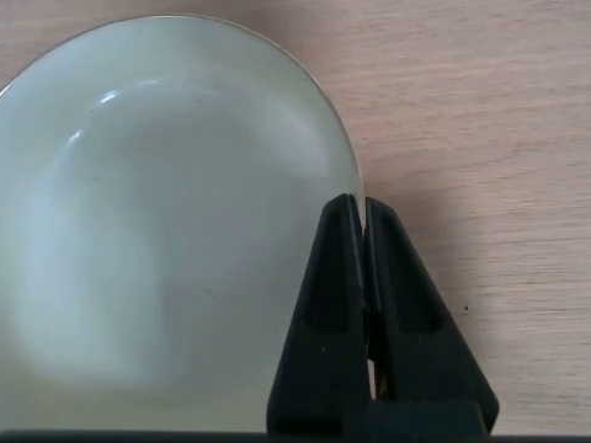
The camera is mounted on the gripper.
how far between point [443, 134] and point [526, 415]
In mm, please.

The actual distance between point [443, 134] and point [526, 415] is close to 97 millimetres.

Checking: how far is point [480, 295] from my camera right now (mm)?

Looking through the camera, point [480, 295] is about 130 millimetres away.

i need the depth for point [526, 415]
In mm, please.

Point [526, 415] appears at a camera distance of 125 millimetres.

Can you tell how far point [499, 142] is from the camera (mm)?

The range from the camera to point [499, 142] is 132 millimetres.

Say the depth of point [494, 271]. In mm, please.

The distance from the camera to point [494, 271] comes out to 130 millimetres.

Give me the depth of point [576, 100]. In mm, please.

The estimated depth of point [576, 100] from the camera is 128 millimetres.

